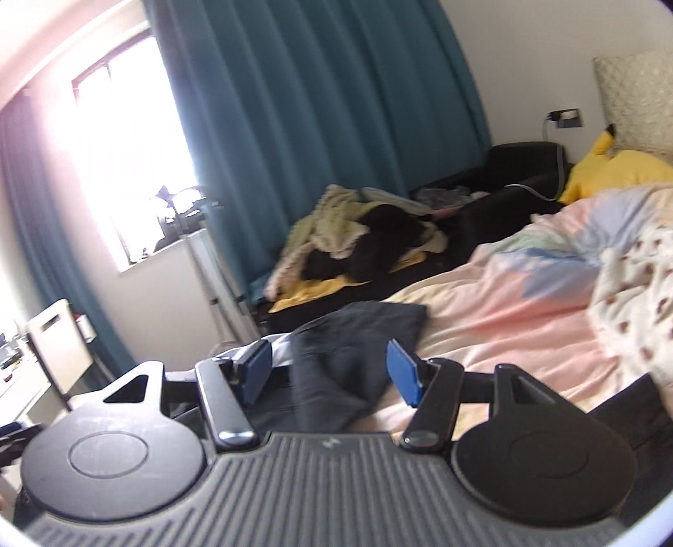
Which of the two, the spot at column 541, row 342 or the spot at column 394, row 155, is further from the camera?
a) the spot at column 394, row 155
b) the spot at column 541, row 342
a

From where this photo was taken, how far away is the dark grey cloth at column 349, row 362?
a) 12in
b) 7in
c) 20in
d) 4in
c

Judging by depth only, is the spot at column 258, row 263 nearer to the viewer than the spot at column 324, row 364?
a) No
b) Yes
a

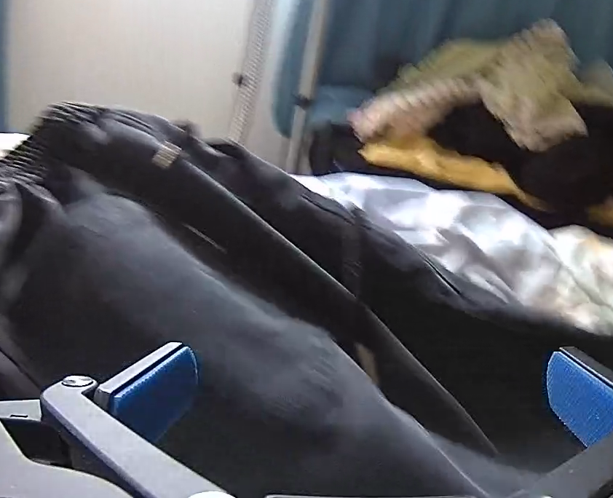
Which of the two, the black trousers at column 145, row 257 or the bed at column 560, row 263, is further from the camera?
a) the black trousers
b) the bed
b

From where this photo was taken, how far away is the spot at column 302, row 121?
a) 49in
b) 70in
a

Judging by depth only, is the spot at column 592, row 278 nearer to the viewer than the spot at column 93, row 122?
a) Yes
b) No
b

